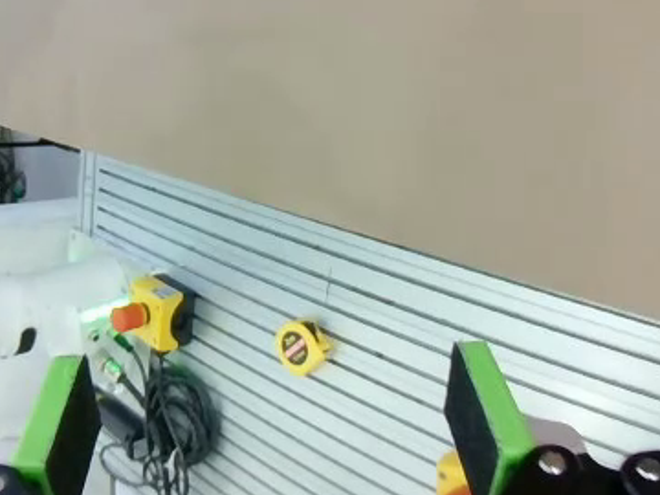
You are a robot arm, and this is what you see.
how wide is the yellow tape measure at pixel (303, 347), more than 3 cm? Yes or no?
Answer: Yes
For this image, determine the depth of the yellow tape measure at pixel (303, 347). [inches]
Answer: 28 in
